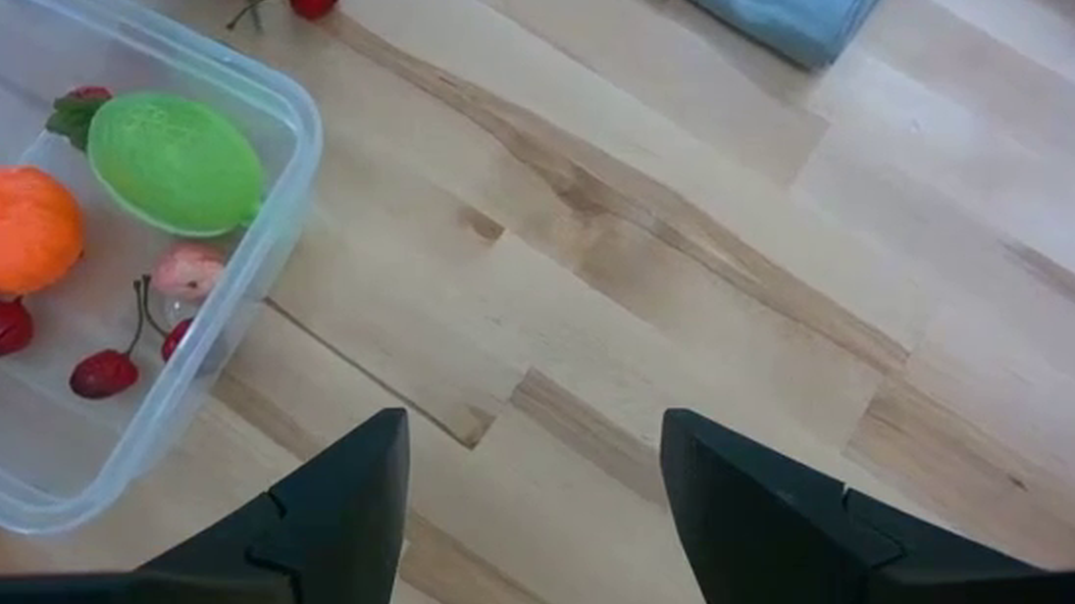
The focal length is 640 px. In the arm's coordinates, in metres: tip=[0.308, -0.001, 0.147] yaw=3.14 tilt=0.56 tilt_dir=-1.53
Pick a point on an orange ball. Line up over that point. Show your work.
Orange ball: at (4, 228)
Going straight down, the gripper lands at: (527, 447)
Offset right in the picture: about -0.197 m
Offset up in the picture: about 0.079 m
Picture right, in the arm's axes = (cos(yaw), sin(yaw)) = (cos(3.14), sin(3.14)) = (-1.000, 0.002)
Picture up, in the arm's axes = (-sin(yaw), cos(yaw)) = (-0.002, -1.000)
Move = offset right * picture right + offset up * picture up = -0.197 * (-1.000, 0.002) + 0.079 * (-0.002, -1.000) = (0.197, -0.079) m
Goal = tip + move = (0.308, -0.001) + (0.197, -0.079) = (0.505, -0.080) m
Distance to move = sqrt(0.197^2 + (-0.079)^2) = 0.212 m
Lined up to begin with (within 0.02 m)? 0.212 >= 0.02, so no
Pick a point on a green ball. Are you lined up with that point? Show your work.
Green ball: at (177, 163)
Going straight down, the gripper lands at: (527, 447)
Offset right in the picture: about -0.130 m
Offset up in the picture: about 0.101 m
Picture right, in the arm's axes = (cos(yaw), sin(yaw)) = (cos(3.14), sin(3.14)) = (-1.000, 0.002)
Picture up, in the arm's axes = (-sin(yaw), cos(yaw)) = (-0.002, -1.000)
Move = offset right * picture right + offset up * picture up = -0.130 * (-1.000, 0.002) + 0.101 * (-0.002, -1.000) = (0.130, -0.101) m
Goal = tip + move = (0.308, -0.001) + (0.130, -0.101) = (0.438, -0.102) m
Distance to move = sqrt(0.130^2 + (-0.101)^2) = 0.165 m
Lined up (within 0.02 m)? 0.165 >= 0.02, so no
